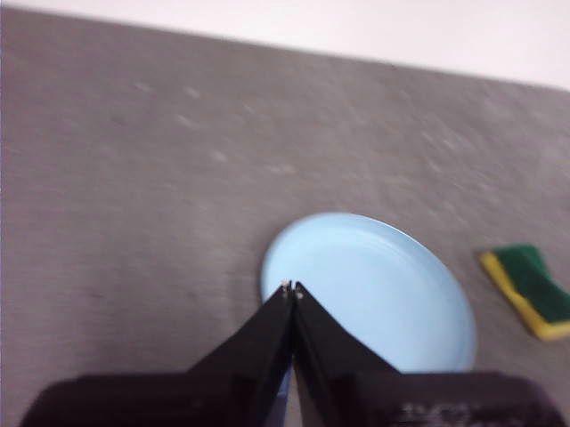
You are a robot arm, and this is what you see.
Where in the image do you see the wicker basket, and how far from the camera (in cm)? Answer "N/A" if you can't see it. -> N/A
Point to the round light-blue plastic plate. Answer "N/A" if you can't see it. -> (x=374, y=294)
